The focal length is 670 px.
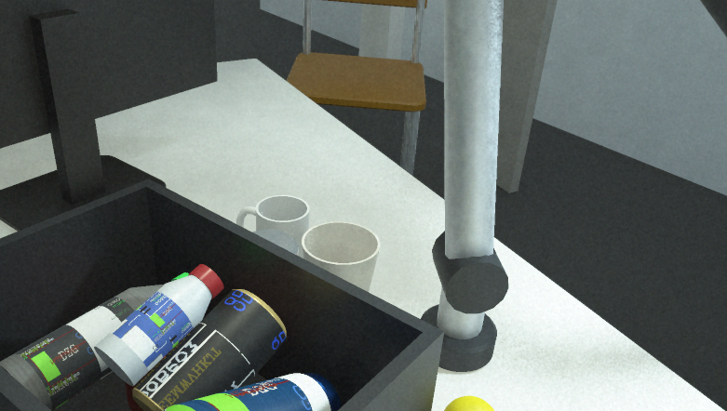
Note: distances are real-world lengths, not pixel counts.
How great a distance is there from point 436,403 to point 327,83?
152.6cm

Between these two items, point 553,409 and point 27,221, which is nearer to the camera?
point 553,409

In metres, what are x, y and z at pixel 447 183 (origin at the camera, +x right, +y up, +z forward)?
(0.083, 0.022, 0.665)

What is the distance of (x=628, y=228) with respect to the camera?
2360mm

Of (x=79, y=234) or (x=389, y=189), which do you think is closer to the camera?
(x=79, y=234)

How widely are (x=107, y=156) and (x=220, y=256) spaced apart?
1.761 feet

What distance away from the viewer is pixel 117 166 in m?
1.095

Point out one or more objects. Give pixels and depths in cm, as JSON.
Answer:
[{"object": "monitor", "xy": [82, 77], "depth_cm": 92.5}, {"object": "can", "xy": [214, 354], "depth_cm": 54.3}, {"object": "bottle", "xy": [158, 324], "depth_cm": 53.8}]

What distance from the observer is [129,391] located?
65.4 centimetres

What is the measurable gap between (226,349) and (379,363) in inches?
5.35

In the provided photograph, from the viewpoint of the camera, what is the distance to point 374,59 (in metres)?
2.346

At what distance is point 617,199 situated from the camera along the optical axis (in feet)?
8.344

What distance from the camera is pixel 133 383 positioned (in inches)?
20.86

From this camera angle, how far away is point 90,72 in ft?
3.160

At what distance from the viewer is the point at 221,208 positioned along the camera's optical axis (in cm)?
102.2

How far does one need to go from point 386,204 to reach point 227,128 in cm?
38.9

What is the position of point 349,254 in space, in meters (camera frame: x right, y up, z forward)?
(-0.017, -0.060, 0.826)

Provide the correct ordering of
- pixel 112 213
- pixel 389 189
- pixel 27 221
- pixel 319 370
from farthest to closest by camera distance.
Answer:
pixel 389 189 > pixel 27 221 > pixel 112 213 > pixel 319 370
